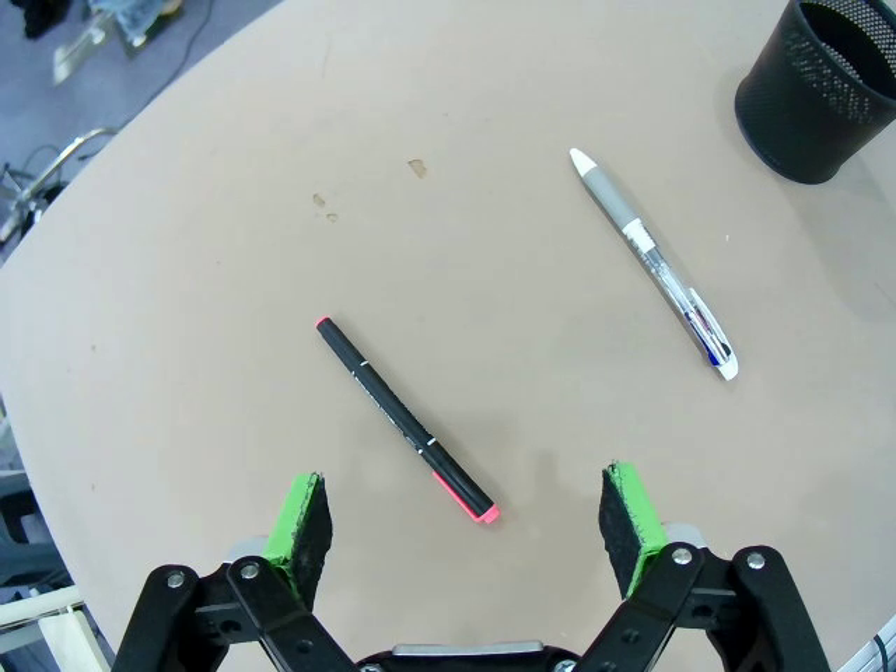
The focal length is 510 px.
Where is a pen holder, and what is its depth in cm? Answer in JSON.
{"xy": [821, 83], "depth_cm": 15.9}
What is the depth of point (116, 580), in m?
0.268
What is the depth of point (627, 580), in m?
0.114
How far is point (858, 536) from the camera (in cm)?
20.4
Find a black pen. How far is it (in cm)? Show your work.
Position in the image: (402, 419)
Opposite edges: (317, 323), (493, 521)
Size in the image = √((493 - 317)² + (521 - 323)²) = 265 px
Actual size ≈ 13.2 cm
Depth = focal length × actual size / size in the image = 510 × 13.2 / 265 = 25.4 cm
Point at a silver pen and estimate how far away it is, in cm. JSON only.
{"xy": [654, 261], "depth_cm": 23.5}
